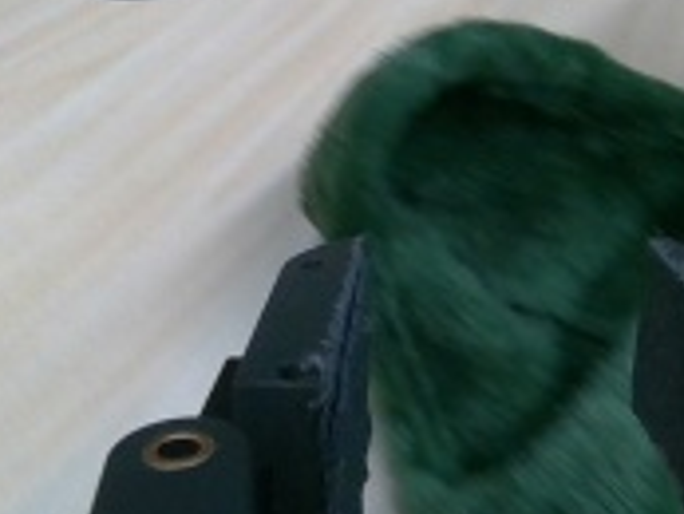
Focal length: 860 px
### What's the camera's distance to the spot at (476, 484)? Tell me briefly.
0.175 m.

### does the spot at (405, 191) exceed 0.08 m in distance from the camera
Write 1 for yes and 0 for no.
1

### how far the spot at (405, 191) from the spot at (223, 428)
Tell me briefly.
About 0.125 m apart.

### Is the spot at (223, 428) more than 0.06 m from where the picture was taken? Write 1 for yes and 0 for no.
1

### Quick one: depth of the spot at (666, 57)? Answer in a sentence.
It's 0.271 m away.

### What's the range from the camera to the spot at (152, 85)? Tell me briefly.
0.266 m.

